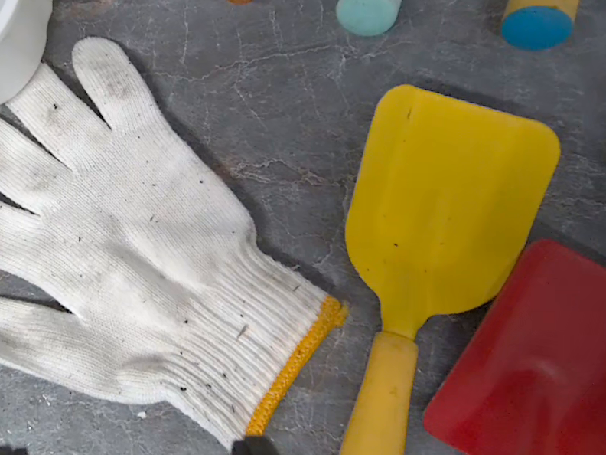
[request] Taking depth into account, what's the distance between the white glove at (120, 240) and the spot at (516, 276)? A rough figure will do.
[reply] 0.18 m.
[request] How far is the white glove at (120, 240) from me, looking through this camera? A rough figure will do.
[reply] 0.24 m.
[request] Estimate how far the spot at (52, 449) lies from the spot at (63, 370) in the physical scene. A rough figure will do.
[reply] 0.04 m.
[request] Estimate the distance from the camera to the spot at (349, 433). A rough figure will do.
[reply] 0.24 m.
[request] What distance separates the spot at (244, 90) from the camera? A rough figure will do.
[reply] 0.27 m.
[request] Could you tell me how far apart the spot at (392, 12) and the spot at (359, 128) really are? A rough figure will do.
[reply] 0.05 m.
